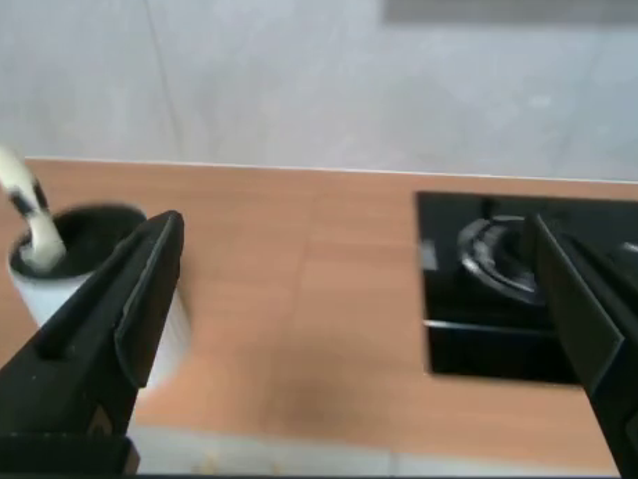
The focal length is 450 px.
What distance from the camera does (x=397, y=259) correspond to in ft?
2.436

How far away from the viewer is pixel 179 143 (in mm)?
992

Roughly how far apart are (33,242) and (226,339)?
10.39 inches

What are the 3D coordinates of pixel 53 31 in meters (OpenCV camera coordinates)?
(-0.512, -0.402, 0.861)

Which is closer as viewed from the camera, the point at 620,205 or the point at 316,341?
the point at 316,341

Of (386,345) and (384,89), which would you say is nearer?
(386,345)

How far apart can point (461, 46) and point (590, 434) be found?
0.625 metres

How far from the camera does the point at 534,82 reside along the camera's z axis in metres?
0.811

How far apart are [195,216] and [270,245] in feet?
0.539

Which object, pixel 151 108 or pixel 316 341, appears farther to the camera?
pixel 151 108

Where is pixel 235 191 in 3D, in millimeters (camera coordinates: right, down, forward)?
(-167, -96, 907)

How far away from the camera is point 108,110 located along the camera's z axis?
0.962 m

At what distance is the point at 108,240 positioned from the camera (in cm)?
47.4

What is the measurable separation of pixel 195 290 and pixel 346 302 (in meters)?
0.232

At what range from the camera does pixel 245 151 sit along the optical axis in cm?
97.6

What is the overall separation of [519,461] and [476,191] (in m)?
0.544

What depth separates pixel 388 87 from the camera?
33.33 inches

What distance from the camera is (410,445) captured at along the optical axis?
1.660 feet

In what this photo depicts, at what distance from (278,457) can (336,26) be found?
0.690 m

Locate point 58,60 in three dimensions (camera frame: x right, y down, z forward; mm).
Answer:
(-524, -361, 901)

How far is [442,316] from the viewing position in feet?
2.115
